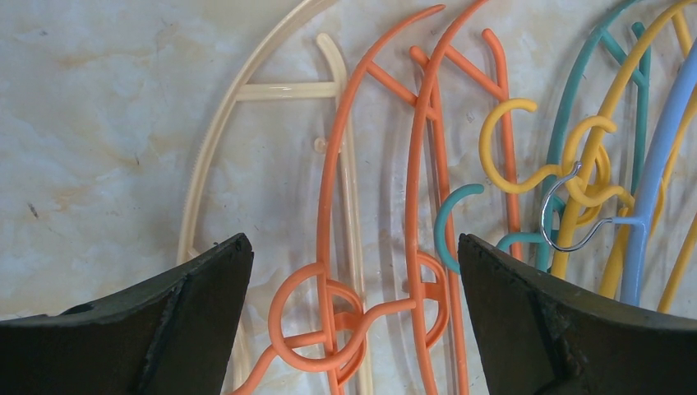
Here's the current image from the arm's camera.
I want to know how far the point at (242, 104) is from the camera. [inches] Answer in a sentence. Measured from the camera, the point at (242, 104) is 8.2 in away.
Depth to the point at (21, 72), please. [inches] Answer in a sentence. The depth of the point at (21, 72) is 7.1 in.
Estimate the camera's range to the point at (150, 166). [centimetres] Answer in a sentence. The range from the camera to the point at (150, 166) is 19.8 cm.
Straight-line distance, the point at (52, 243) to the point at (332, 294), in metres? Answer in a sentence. The point at (52, 243) and the point at (332, 294) sit about 0.153 m from each other.
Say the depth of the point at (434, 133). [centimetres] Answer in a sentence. The point at (434, 133) has a depth from the camera of 23.4 cm.
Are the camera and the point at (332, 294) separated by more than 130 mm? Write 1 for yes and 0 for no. 1
